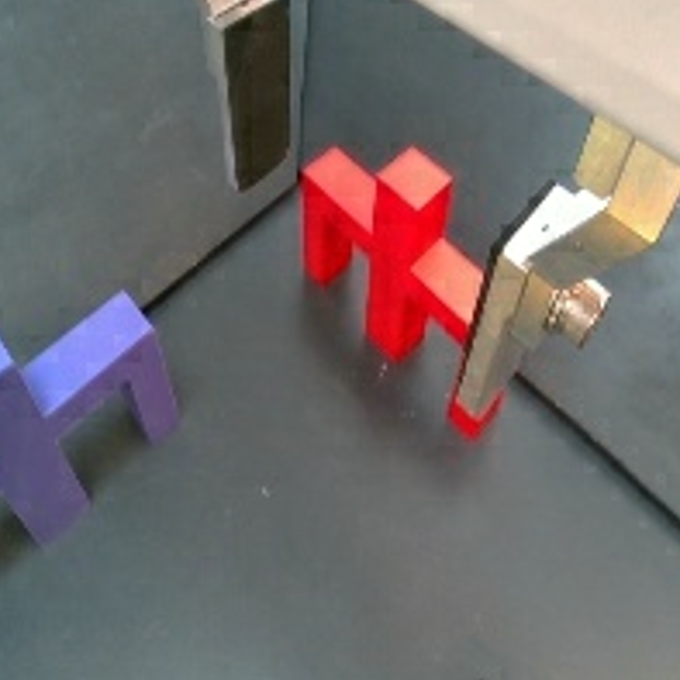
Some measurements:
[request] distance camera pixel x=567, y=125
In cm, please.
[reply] It's 34.8 cm away.
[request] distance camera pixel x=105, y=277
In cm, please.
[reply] It's 35.6 cm away.
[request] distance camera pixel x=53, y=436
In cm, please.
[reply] It's 26.5 cm away.
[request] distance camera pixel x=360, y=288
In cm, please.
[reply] It's 39.7 cm away.
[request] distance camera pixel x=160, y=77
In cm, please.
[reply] It's 37.9 cm away.
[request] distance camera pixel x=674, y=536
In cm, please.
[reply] It's 31.0 cm away.
